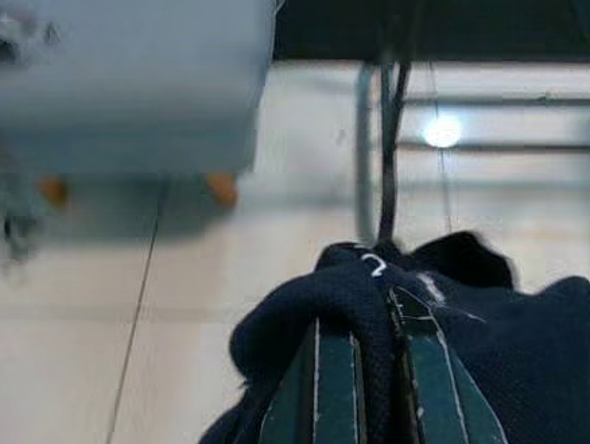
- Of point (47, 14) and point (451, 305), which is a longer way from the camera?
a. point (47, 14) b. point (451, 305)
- a.
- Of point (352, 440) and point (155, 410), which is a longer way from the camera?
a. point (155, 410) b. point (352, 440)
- a.
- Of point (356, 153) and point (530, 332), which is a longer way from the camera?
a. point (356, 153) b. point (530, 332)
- a.
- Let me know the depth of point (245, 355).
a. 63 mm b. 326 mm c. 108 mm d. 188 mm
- c.
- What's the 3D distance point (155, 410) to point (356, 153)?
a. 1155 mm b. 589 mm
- b.
